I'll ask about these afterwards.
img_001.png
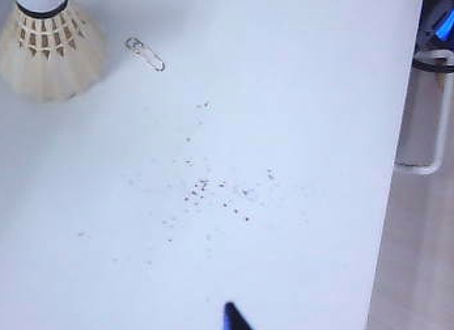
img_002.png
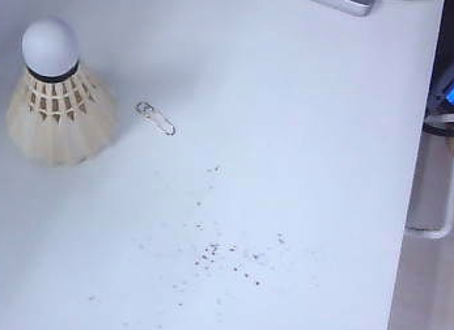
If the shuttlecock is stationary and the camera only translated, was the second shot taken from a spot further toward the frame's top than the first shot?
yes
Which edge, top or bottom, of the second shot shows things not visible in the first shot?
top
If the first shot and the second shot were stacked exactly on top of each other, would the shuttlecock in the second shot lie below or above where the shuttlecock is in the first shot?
below
